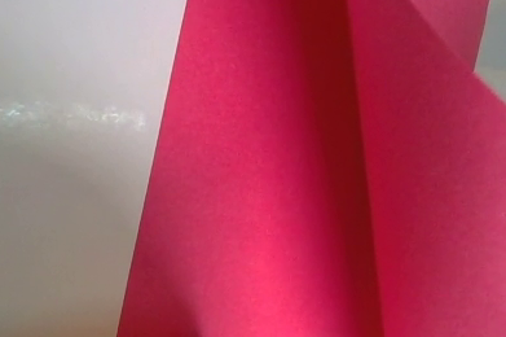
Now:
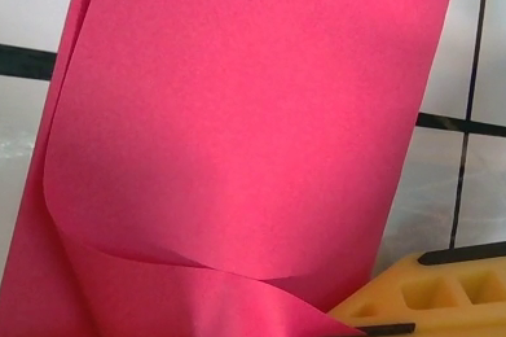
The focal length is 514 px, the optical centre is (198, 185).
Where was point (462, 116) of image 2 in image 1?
out of view
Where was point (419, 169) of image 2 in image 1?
out of view
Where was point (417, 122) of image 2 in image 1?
out of view
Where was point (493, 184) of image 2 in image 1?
out of view
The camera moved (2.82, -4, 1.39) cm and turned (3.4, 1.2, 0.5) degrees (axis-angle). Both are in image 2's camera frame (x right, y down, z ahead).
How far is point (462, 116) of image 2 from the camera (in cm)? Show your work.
Match in image 1: out of view, so can't triangulate
Depth ≈ 16.1 cm
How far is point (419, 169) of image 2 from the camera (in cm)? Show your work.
Match in image 1: out of view, so can't triangulate
Depth ≈ 14.6 cm
